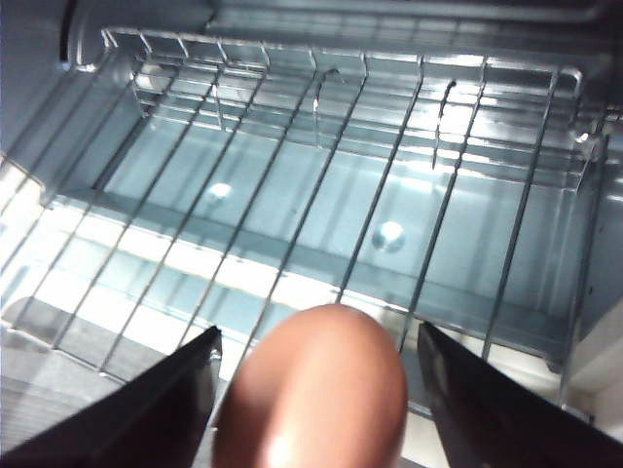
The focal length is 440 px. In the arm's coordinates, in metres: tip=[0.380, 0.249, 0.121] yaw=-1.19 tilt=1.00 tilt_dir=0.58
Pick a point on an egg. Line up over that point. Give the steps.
Egg: pixel (311, 391)
Where the gripper would land: (322, 338)
Error right in the image ~ 0.004 m
Error up in the image ~ -0.020 m
Image right, in the arm's axes = (cos(yaw), sin(yaw)) = (cos(-1.19), sin(-1.19)) = (0.372, -0.928)
Image up, in the arm's axes = (-sin(yaw), cos(yaw)) = (0.928, 0.372)
Move = error right * image right + error up * image up = 0.004 * (0.372, -0.928) + (-0.020) * (0.928, 0.372) = (-0.017, -0.011) m
Target = tip + move = (0.380, 0.249) + (-0.017, -0.011) = (0.363, 0.238) m
Distance to move = sqrt((-0.017)**2 + (-0.011)**2) = 0.02025 m
Lined up to begin with (within 0.02 m)? 0.02025 >= 0.02, so no
